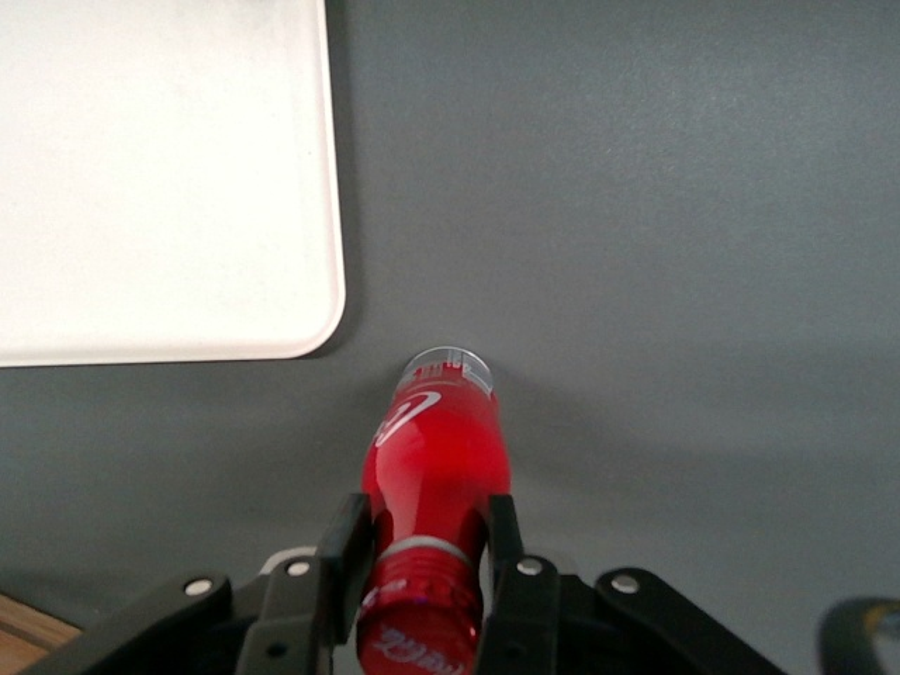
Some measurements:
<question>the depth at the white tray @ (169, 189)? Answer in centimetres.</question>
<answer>about 27.2 centimeters</answer>
